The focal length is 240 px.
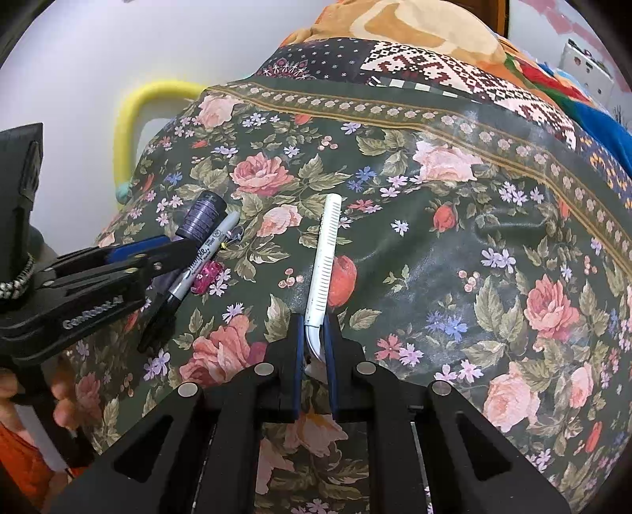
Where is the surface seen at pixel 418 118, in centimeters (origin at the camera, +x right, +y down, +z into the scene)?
(10.0, -13.0, 17.8)

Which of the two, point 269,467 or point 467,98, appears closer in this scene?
point 269,467

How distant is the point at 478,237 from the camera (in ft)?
0.454

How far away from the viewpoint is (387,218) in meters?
0.144

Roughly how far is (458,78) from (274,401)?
0.972ft

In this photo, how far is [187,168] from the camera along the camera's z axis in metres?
0.209

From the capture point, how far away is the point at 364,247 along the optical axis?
5.30 inches

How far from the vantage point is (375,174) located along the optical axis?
7.00 inches

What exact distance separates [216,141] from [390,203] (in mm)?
209

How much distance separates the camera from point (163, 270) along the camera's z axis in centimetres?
13.5

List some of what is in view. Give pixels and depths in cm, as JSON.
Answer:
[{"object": "white toothed comb", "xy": [322, 257], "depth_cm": 12.9}, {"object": "Sharpie marker", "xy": [202, 257], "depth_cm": 16.9}, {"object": "tube", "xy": [202, 216], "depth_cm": 17.1}]

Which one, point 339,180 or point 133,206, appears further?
point 133,206

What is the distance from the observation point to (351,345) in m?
0.089

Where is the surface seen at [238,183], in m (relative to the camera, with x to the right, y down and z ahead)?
(-0.062, -0.070, 0.206)

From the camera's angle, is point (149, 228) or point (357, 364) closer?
point (357, 364)

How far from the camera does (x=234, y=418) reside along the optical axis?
2.01 inches

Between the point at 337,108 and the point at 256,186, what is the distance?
124mm

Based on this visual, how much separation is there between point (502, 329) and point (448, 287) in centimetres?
4.8
